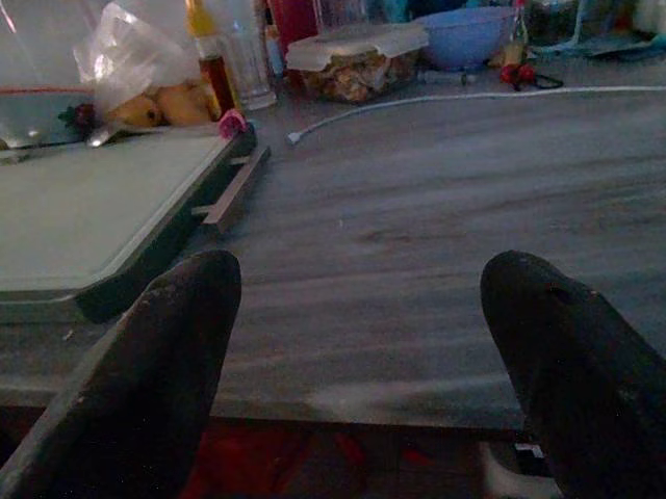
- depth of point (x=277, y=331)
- 20.0 cm.
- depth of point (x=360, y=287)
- 21.7 cm.
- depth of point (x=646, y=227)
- 22.2 cm.
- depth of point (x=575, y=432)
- 6.4 cm.
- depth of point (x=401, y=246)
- 24.1 cm.
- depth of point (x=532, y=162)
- 30.3 cm.
